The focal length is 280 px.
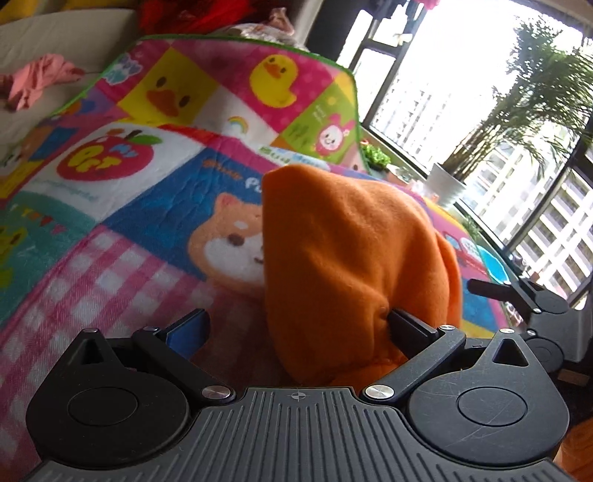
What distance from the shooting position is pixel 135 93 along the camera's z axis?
49.6 cm

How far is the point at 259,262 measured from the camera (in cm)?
23.3

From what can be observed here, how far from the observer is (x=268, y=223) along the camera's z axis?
0.15 metres

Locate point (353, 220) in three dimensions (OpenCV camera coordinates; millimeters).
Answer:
(29, -13, 140)

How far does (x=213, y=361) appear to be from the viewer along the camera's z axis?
0.498 ft

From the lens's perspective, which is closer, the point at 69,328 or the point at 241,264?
the point at 69,328

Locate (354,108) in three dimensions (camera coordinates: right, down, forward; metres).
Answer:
(0.151, -0.354, 0.646)

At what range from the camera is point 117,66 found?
1.521 feet

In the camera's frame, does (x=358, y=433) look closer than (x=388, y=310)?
Yes

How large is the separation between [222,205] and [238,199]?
0.96 inches

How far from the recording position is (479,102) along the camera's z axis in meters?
1.71

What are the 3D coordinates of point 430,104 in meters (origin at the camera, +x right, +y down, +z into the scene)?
(1.253, -1.309, 2.127)

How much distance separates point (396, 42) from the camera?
216.6 centimetres

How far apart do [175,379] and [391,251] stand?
4.68 inches

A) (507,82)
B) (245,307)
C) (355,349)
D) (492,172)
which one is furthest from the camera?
(492,172)

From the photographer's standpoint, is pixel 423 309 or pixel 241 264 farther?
pixel 241 264

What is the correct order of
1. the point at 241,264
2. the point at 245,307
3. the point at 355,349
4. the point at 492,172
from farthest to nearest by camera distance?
the point at 492,172 > the point at 241,264 > the point at 245,307 > the point at 355,349

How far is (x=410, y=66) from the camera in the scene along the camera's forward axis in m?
2.17

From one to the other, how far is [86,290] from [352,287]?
0.17 metres

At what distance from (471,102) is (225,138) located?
7.841ft

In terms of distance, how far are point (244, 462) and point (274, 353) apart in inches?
5.42

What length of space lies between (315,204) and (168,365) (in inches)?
4.11

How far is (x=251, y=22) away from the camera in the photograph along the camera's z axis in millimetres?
724
